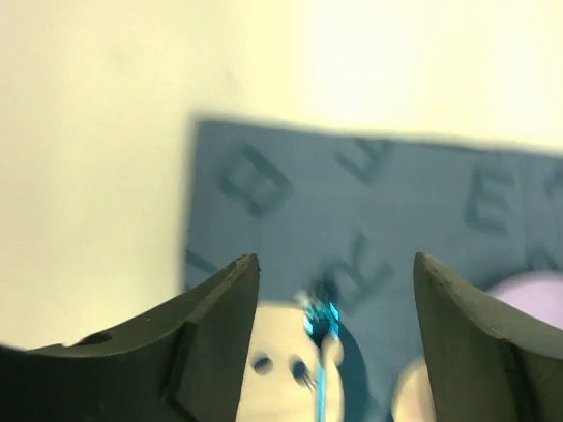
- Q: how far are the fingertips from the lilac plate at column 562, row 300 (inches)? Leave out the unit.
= 11.7
